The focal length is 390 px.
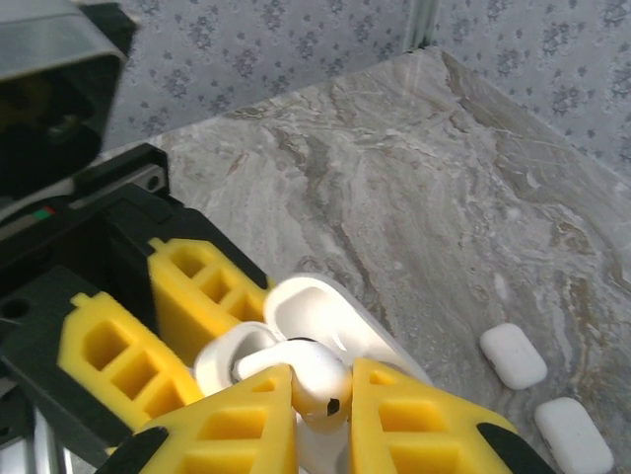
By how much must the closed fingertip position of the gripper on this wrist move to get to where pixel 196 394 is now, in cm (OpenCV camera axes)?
(-3.1, 0.4, 0.3)

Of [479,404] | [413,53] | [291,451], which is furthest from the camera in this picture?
[413,53]

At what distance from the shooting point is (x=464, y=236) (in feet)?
1.51

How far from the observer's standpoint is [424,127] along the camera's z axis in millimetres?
575

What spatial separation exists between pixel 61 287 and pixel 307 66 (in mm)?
672

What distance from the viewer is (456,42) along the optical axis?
2.266ft

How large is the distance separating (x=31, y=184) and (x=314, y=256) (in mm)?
351

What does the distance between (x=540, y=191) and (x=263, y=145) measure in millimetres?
381

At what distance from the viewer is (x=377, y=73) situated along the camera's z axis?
2.158 feet

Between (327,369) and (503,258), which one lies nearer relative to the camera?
(327,369)

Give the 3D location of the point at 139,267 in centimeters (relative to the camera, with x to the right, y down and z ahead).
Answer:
(-5.4, 0.9, 11.7)

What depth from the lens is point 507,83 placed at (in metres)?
0.63

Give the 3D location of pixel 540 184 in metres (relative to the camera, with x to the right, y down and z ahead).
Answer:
(0.297, -0.069, 0.508)

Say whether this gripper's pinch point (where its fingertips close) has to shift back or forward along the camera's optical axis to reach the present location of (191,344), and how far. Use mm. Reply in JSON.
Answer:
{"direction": "forward", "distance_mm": 28}

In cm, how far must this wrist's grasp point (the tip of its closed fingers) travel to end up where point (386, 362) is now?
1.8

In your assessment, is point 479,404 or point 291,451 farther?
point 479,404

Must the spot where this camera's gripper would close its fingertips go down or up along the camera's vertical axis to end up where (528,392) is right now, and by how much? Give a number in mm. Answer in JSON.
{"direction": "down", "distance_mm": 111}

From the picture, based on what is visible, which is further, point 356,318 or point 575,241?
point 575,241

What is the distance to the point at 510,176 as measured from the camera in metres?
0.52

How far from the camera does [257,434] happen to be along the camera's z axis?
0.237ft

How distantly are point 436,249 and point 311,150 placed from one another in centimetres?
22.4

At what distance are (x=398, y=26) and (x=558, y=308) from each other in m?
0.58

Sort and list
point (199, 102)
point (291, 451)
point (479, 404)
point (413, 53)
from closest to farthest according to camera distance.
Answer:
point (291, 451) < point (479, 404) < point (199, 102) < point (413, 53)

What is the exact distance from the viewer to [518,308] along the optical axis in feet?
1.33

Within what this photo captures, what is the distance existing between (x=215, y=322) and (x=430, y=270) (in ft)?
1.18

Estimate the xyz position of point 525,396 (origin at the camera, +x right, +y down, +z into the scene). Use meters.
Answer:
(0.195, 0.149, 0.356)

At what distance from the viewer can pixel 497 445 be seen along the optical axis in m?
0.06
